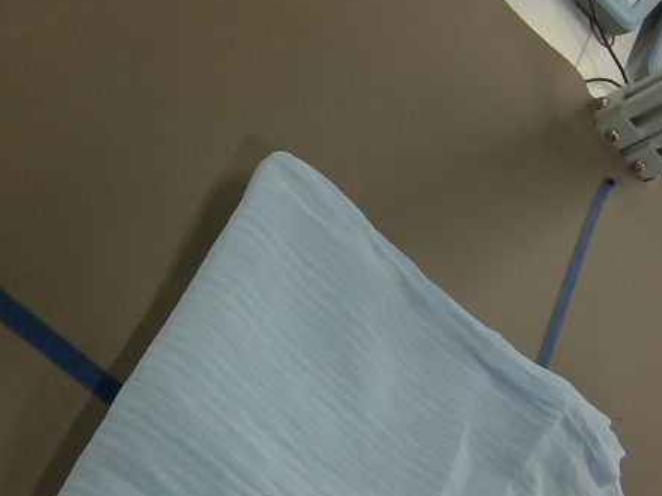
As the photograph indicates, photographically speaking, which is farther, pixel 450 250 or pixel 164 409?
pixel 450 250

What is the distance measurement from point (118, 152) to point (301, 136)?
10.3 centimetres

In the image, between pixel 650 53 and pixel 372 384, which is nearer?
pixel 372 384

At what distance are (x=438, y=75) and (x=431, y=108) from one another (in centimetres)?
2.8

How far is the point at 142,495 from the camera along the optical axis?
262 mm

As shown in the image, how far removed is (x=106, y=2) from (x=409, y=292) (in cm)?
20.9

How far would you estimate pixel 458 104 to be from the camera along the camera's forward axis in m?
0.456

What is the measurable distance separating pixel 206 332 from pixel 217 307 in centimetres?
1.3

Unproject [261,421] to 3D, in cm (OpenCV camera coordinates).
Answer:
(-3.1, 7.6, 30.2)

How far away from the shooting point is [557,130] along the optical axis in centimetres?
50.7

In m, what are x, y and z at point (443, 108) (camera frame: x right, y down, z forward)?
(0.069, -0.086, 0.446)

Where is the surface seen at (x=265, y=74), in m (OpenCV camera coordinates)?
(-0.035, -0.091, 0.373)

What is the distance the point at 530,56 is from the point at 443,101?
11.1cm

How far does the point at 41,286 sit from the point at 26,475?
7.3cm

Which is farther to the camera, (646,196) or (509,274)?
(646,196)

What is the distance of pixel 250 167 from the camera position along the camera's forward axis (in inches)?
13.69

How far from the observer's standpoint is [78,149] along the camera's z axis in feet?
0.978

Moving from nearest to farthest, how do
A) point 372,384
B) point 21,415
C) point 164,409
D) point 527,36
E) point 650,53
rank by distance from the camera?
point 21,415 → point 164,409 → point 372,384 → point 527,36 → point 650,53

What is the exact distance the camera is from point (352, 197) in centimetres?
37.8

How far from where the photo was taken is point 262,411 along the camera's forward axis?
304 mm

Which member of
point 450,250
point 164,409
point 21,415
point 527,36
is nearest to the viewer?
point 21,415

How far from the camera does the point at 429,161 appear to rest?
1.386 ft

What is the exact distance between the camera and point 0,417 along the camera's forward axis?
0.244 m
